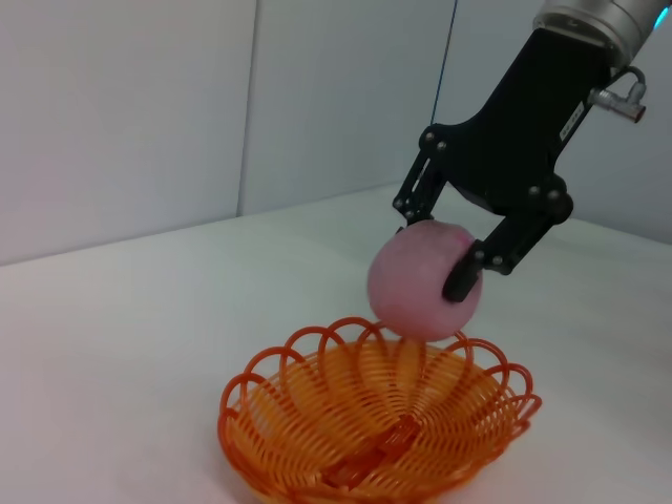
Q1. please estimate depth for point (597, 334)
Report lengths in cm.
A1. 49.4 centimeters

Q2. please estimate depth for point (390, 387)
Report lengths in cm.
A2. 35.4 centimeters

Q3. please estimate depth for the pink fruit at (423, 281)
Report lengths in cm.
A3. 32.7 centimeters

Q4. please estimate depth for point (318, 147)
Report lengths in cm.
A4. 70.6 centimeters

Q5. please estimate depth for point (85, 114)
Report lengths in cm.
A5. 47.5 centimeters

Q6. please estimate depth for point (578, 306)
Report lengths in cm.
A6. 54.6 centimeters

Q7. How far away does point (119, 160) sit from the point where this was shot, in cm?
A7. 51.0 centimeters

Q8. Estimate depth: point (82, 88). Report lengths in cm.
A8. 46.7 centimeters

